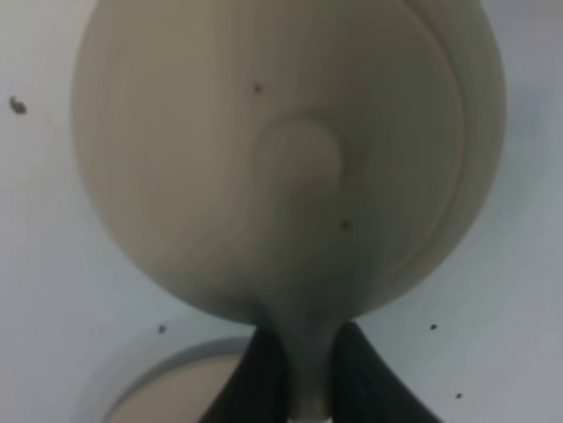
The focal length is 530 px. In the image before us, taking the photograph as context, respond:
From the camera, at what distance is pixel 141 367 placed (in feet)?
0.776

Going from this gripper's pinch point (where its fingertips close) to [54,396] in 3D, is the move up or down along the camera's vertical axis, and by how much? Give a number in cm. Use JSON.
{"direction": "down", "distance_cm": 4.6}

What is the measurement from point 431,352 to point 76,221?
198 millimetres

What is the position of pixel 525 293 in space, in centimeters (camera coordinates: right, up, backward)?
(13.3, -4.4, -29.7)

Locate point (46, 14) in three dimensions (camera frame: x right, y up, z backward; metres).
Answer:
(-0.079, 0.066, -0.181)

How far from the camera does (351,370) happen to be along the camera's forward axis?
0.306ft

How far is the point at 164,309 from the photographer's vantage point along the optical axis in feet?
0.763

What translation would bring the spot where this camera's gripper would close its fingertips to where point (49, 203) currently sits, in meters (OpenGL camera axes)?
(-0.089, 0.033, -0.080)

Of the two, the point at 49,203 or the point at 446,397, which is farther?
the point at 446,397

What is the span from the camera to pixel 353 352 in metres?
0.100

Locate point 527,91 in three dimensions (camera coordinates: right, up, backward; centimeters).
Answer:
(11.1, 5.5, -24.7)

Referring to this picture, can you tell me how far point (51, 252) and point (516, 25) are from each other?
8.41 inches

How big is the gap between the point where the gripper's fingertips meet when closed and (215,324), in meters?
0.131

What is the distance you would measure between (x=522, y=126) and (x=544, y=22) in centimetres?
4.6

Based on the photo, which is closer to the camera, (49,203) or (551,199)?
(49,203)

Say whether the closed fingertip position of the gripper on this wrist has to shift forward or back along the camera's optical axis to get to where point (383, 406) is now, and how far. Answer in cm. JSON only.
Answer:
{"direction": "back", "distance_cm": 3.8}

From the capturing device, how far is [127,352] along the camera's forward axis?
231mm

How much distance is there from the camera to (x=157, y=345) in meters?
0.237

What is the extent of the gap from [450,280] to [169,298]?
144 mm

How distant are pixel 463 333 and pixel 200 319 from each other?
0.487ft

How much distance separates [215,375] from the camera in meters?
0.238

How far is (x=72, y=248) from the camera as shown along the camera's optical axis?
0.683 feet

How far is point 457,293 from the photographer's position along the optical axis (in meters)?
0.285

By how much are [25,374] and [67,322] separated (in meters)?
0.026
